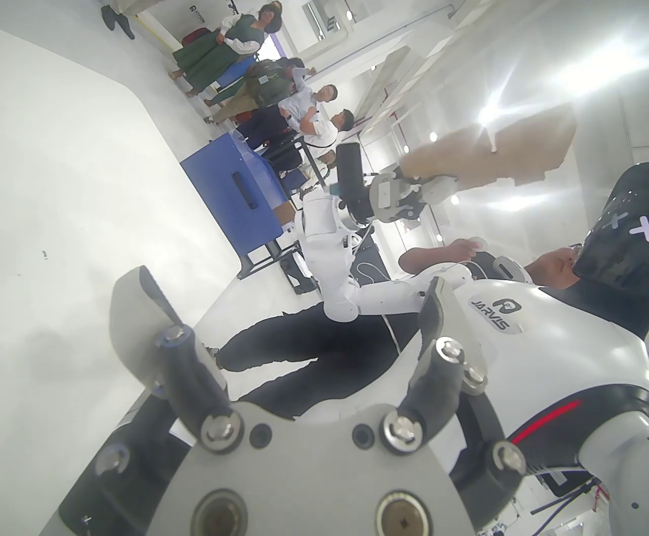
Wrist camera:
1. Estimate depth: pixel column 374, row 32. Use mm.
It's about 4330 mm away.
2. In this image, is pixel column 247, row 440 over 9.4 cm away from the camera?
no
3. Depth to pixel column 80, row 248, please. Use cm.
It's 32.4 cm away.
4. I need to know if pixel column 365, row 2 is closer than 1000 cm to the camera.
yes
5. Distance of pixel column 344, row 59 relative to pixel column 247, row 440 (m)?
That's roughly 6.165 m.
